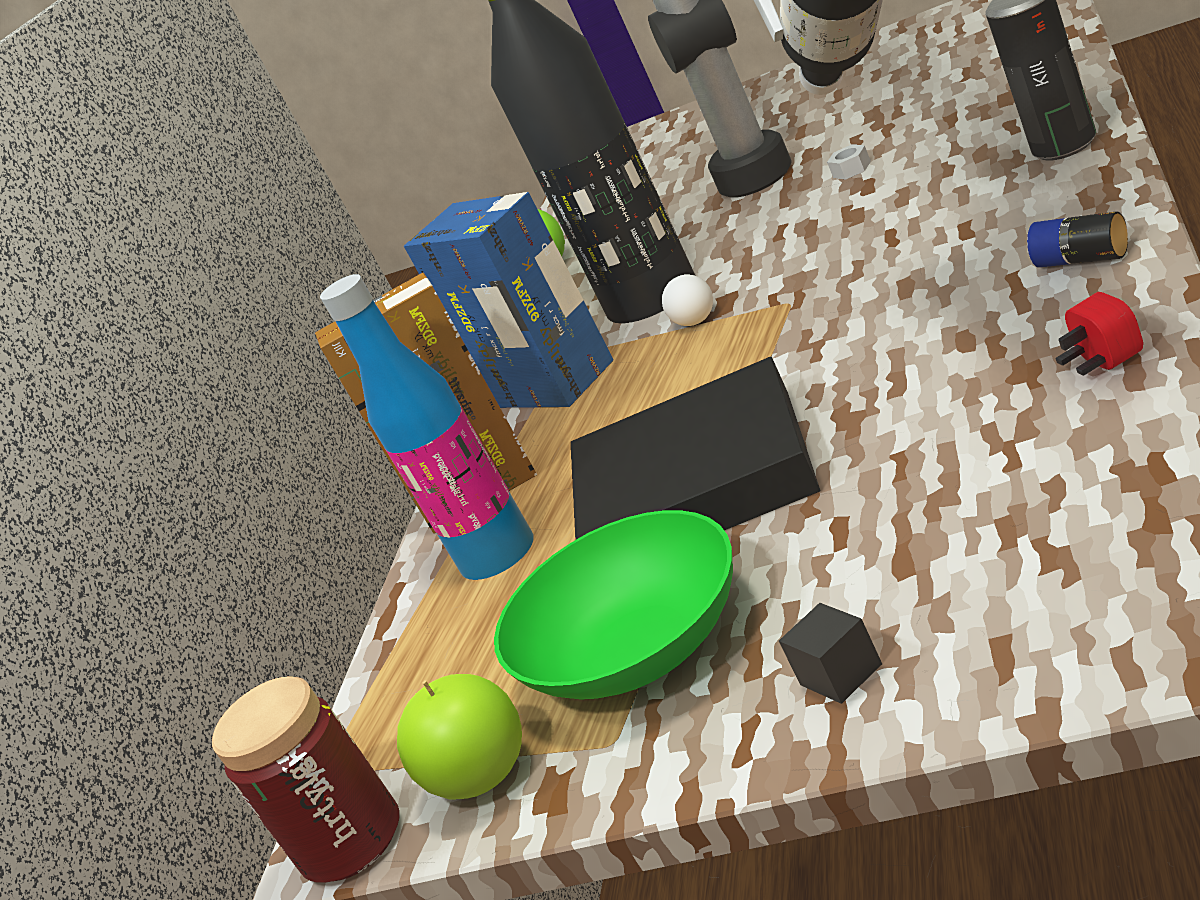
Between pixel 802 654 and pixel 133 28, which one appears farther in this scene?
pixel 133 28

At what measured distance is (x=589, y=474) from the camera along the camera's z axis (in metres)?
1.082

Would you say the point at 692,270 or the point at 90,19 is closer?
the point at 692,270

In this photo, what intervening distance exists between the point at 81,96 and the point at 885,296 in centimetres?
81.9

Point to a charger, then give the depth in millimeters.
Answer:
(1100, 333), 952 millimeters

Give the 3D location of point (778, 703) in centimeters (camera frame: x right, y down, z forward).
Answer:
(9.8, 13.9, 84.6)

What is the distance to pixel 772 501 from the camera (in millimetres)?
1002

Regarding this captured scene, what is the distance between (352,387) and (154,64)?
69.0 cm

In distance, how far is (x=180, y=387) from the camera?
1506 millimetres

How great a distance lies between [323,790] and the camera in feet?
2.795

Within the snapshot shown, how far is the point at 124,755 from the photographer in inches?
50.49

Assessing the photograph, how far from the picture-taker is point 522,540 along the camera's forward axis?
1.097m

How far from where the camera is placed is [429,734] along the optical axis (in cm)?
85.9

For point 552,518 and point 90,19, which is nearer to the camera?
point 552,518

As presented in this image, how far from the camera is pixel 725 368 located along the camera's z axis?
1.201m

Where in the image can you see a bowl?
(617,606)

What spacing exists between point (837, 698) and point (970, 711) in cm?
7.6

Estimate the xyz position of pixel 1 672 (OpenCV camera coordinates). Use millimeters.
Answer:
(-461, 171, 1183)

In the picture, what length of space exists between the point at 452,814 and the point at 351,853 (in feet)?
0.201
